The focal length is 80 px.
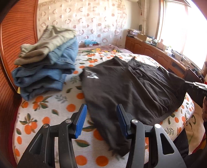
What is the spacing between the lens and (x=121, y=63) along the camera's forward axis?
0.306m

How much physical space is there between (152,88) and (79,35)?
1.960 metres

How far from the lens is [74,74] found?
0.792 feet

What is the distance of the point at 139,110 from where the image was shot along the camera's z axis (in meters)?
0.155

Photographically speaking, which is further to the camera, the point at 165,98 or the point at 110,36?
the point at 110,36

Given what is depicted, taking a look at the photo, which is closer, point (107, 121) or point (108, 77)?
point (107, 121)

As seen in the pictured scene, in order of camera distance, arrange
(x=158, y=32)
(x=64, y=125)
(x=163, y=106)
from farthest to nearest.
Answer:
(x=158, y=32) → (x=163, y=106) → (x=64, y=125)

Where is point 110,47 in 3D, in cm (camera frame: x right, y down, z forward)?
(16.2, -72.8, 133.2)

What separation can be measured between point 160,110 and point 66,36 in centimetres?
31.0

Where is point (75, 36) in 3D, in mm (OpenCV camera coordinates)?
(-94, -182, 234)

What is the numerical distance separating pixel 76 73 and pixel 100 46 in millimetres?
1287

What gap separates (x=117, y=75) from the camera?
0.239 metres

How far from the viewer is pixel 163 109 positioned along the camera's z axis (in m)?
0.162

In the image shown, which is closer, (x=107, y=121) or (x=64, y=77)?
(x=107, y=121)

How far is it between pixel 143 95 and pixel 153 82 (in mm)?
105

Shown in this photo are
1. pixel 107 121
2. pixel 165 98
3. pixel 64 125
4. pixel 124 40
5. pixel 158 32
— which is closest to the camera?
pixel 64 125

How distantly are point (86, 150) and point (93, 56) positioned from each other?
13.96 inches

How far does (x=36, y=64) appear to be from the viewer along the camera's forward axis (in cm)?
11.9

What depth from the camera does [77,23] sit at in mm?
1352

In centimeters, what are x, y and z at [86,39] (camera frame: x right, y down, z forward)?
(-36.6, -115.9, 170.1)

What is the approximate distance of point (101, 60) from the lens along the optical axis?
330 millimetres

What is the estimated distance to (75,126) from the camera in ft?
0.237

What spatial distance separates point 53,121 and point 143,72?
1.051ft
